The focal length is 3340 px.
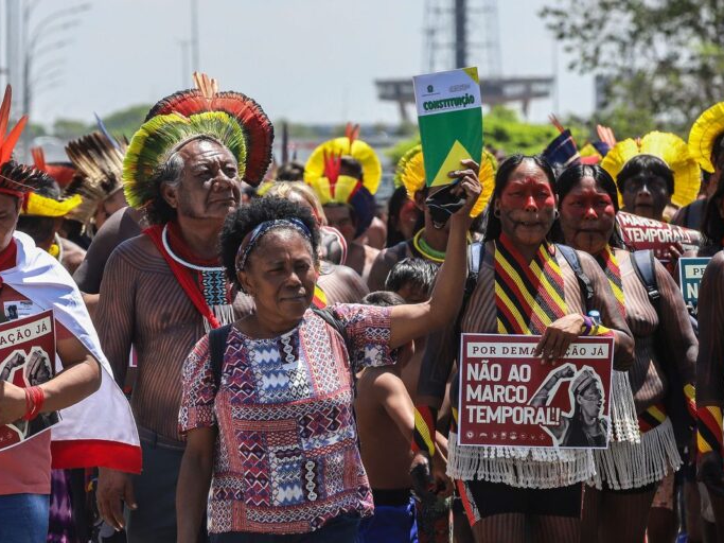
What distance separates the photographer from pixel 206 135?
13.5 meters

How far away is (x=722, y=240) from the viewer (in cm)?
1670

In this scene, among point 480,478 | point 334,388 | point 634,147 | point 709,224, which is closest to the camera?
point 334,388

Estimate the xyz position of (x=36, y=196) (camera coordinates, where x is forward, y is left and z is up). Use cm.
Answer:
(1834, 179, 41)

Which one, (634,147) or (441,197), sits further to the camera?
(634,147)

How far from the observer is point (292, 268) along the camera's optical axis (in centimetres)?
1102

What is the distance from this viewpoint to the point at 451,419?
1370 centimetres

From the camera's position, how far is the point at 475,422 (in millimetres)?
13063

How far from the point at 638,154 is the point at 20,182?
366 inches

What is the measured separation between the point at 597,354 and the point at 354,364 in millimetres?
1753

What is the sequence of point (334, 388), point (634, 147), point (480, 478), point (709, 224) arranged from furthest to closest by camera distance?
point (634, 147) → point (709, 224) → point (480, 478) → point (334, 388)

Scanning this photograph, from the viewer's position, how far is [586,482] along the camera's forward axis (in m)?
14.3

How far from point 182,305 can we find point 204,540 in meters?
1.14

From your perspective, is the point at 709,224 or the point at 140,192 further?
the point at 709,224

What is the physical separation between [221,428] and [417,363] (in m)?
4.72

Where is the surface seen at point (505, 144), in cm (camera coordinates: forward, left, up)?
(6456, -277, 245)

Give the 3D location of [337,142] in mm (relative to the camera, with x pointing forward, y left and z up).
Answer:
(28125, 206, 1086)

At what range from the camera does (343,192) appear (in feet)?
80.1

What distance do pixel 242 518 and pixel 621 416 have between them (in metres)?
3.27

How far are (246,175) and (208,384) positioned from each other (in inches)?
139

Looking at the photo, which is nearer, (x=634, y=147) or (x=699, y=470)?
(x=699, y=470)

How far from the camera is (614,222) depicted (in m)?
14.7

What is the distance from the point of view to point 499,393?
510 inches
